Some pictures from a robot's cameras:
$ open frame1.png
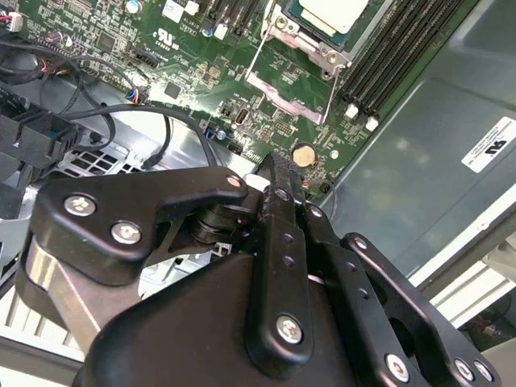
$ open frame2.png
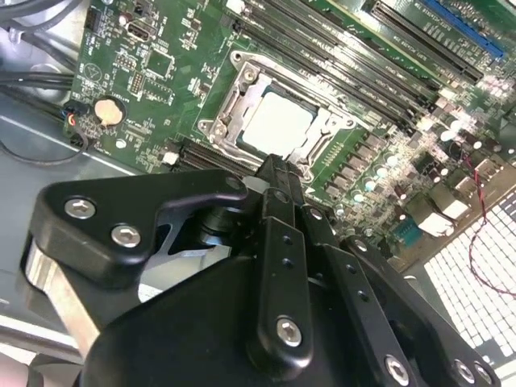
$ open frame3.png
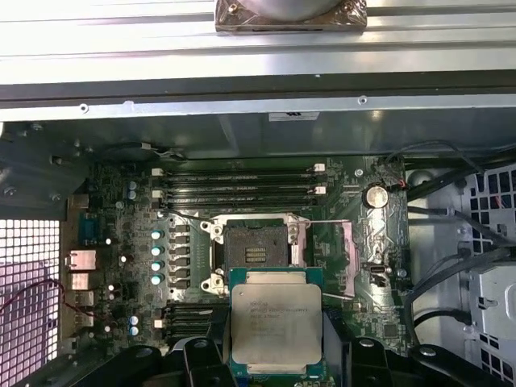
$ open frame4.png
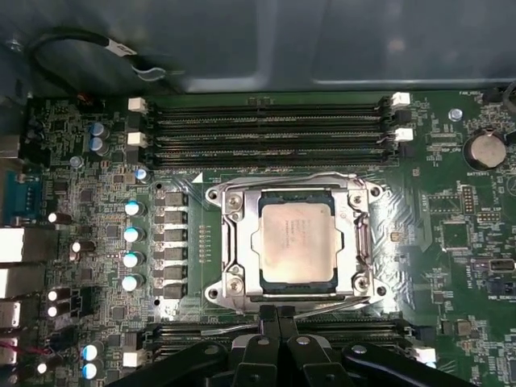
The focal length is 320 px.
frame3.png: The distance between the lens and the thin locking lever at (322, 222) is 29.7 cm.
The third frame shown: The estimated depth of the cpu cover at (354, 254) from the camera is 29.6 cm.
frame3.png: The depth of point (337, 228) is 29.8 cm.
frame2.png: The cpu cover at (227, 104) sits 22.7 cm from the camera.
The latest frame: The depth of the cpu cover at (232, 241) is 17.9 cm.
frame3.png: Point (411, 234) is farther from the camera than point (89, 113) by 15.2 cm.
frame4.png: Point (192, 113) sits 19.1 cm from the camera.
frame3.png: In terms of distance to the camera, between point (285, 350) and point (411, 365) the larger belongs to point (285, 350).
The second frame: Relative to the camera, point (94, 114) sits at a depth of 24.0 cm.
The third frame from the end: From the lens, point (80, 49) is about 21.5 cm away.
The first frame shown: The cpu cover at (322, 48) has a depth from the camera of 23.8 cm.
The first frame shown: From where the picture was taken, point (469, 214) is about 14.7 cm away.
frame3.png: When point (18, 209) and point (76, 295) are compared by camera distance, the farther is point (76, 295).
